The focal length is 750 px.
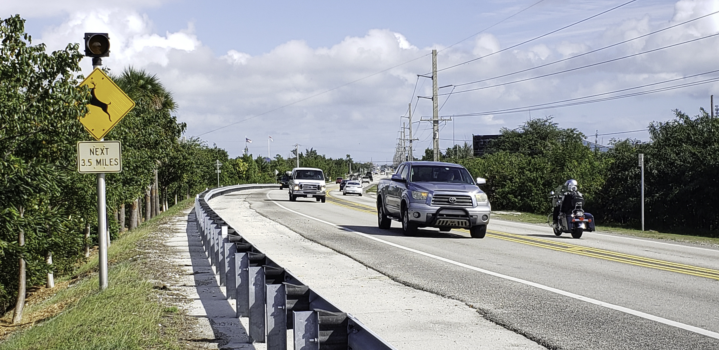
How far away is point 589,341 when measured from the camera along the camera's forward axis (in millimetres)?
7247

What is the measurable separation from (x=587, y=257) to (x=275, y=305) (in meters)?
10.6

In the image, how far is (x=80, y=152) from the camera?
417 inches

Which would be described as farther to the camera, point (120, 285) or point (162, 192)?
point (162, 192)

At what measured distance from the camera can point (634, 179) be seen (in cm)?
3046

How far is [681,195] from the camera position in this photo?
28.0 meters

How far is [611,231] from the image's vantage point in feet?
82.3

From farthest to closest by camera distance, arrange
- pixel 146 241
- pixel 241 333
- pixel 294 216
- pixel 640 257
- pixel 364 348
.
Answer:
pixel 294 216 > pixel 146 241 > pixel 640 257 > pixel 241 333 > pixel 364 348

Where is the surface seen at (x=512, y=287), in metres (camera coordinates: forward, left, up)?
(10.73, -2.13, -1.58)

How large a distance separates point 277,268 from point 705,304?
5.65 meters

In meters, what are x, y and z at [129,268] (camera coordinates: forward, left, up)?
(13.11, 4.06, -1.66)

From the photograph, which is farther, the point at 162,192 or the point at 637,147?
the point at 162,192

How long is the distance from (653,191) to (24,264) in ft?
75.3

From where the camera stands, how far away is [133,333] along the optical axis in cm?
726

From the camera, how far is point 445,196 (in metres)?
19.2

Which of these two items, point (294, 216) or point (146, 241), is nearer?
point (146, 241)

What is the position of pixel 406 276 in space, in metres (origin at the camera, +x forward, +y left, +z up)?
(11.99, -0.73, -1.61)

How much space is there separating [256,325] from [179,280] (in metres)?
5.03

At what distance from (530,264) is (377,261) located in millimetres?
2737

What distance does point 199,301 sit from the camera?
376 inches

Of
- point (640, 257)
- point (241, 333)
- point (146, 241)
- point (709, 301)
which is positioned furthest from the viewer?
point (146, 241)

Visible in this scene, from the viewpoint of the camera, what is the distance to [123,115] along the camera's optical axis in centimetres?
1107

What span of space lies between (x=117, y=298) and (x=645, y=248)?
1248 centimetres
